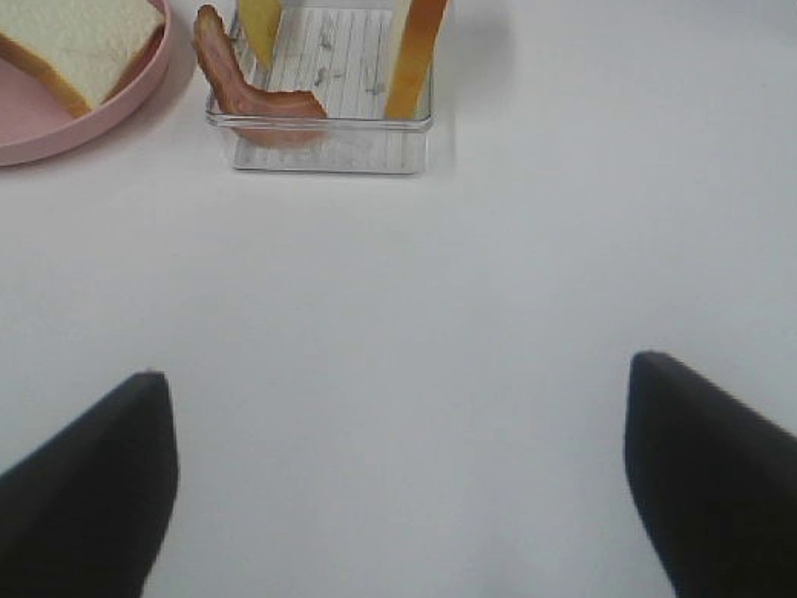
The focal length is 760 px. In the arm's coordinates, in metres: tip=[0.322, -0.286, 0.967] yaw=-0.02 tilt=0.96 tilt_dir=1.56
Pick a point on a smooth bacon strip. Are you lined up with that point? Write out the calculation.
Smooth bacon strip: at (238, 97)
Spot straight below the gripper: below the picture
Gap right in the picture ≈ -0.082 m
Gap up in the picture ≈ 0.268 m
Picture right, in the arm's axes = (cos(yaw), sin(yaw)) = (cos(-0.02), sin(-0.02)) = (1.000, -0.020)
Picture up, in the arm's axes = (-sin(yaw), cos(yaw)) = (0.020, 1.000)
Move = gap right × picture right + gap up × picture up = -0.082 × (1.000, -0.020) + 0.268 × (0.020, 1.000) = (-0.077, 0.270) m
New position = tip + move = (0.322, -0.286) + (-0.077, 0.270) = (0.245, -0.016) m
Distance to move = √((-0.077)² + 0.270²) = 0.281 m
Lined up (within 0.02 m)? 0.281 ≥ 0.02, so no
